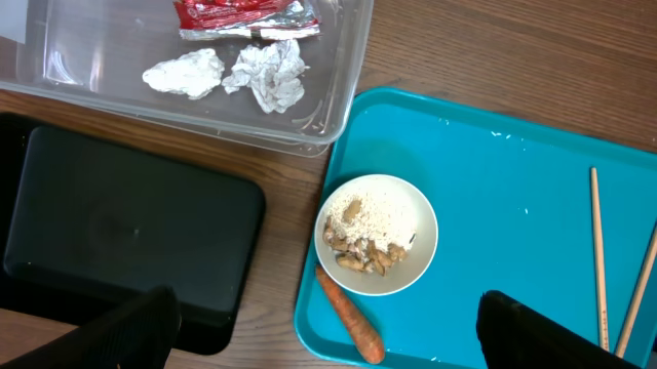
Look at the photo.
How far away from the viewer does the teal tray at pixel (498, 167) sit? (in mm) A rough figure will do. Digits only. Answer: 368
how wide the bowl at pixel (371, 285) is? (in mm) A rough figure will do. Digits only. Answer: 122
Estimate the distance from the camera to the bowl at pixel (371, 285). (in mm) A rough figure will do. Digits only. Answer: 337
